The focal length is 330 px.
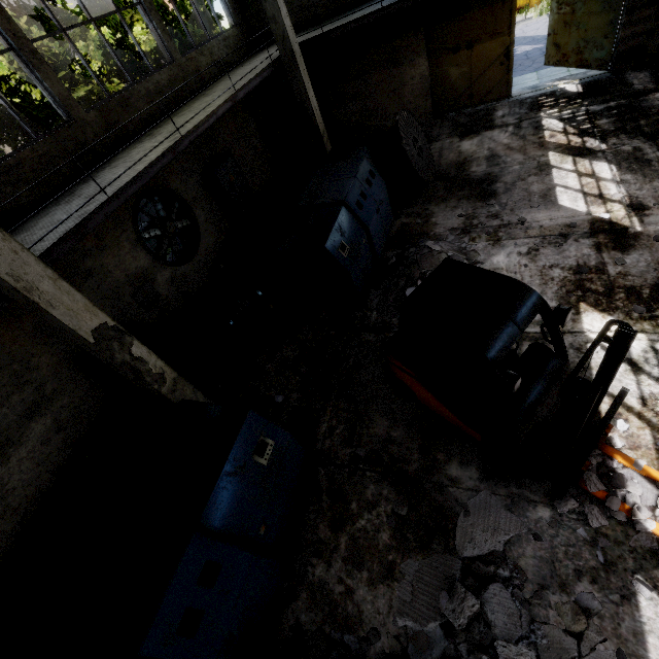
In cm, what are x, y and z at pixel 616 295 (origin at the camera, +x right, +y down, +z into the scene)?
(502, -60, 577)

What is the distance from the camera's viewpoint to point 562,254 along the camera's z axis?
671cm

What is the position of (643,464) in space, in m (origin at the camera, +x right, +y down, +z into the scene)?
(3.94, 1.70, 4.14)

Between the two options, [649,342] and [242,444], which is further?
[649,342]

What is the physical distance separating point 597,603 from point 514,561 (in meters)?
0.80

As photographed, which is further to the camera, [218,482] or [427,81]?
[427,81]

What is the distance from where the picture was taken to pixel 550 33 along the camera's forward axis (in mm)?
12086

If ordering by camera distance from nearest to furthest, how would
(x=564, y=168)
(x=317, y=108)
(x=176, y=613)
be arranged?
1. (x=176, y=613)
2. (x=564, y=168)
3. (x=317, y=108)

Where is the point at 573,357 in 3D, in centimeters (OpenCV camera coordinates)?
(393, 46, 532)

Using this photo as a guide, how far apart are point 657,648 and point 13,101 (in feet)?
65.7

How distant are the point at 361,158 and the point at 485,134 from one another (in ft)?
17.7

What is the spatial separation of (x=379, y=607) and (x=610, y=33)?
1638cm

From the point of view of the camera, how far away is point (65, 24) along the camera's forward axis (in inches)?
480

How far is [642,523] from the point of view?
3795 millimetres

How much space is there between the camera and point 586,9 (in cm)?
1065

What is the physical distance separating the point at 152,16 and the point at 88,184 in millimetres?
5841

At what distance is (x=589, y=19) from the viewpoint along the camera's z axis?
35.1 ft

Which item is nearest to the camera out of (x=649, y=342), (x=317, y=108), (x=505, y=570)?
(x=505, y=570)

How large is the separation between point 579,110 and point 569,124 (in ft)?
2.71

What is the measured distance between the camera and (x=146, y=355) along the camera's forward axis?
5.64 m

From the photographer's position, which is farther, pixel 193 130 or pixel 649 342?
pixel 193 130

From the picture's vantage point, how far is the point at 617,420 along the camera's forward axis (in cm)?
457

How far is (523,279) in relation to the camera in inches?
262
